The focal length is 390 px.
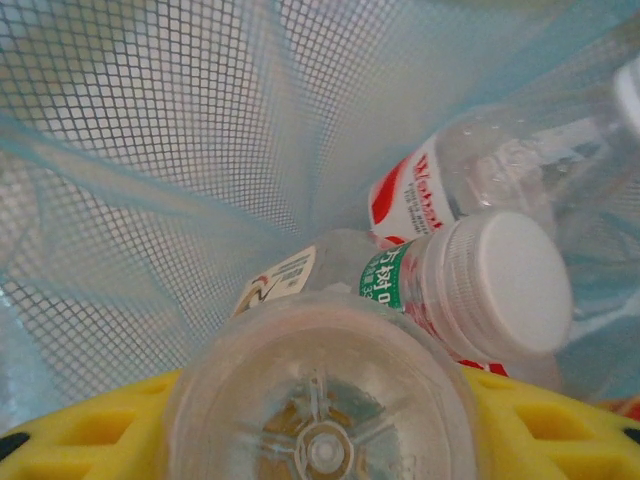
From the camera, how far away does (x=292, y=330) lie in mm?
70

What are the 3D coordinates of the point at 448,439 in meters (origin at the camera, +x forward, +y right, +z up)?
(0.065, 0.022, -0.033)

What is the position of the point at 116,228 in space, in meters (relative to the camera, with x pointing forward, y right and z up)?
(0.151, -0.077, 0.005)

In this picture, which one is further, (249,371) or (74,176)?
(74,176)

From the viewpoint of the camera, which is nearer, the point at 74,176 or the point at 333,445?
the point at 333,445

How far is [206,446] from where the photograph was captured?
6.6 cm

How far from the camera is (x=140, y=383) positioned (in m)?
0.082

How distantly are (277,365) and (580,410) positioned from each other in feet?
0.178

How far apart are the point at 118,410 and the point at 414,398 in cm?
5.3

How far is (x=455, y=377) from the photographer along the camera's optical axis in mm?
71

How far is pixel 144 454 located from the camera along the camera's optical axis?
6.2 cm

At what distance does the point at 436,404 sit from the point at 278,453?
2.9cm

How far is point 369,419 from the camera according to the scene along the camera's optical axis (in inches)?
2.75

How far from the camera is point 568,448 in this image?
58 millimetres

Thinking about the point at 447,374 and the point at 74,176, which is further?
the point at 74,176

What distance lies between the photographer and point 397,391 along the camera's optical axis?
2.70 inches
